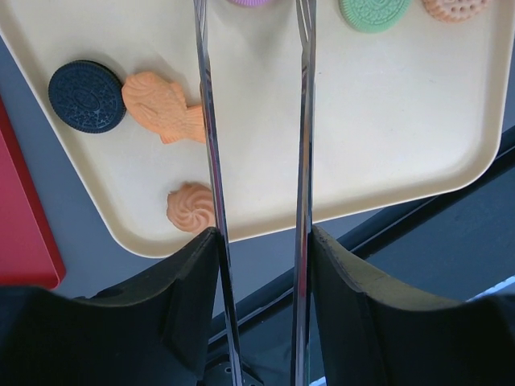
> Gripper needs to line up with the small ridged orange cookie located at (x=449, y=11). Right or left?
right
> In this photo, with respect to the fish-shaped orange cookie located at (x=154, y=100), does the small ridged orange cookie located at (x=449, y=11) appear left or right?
right
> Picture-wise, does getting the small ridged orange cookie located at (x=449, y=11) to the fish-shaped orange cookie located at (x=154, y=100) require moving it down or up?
down
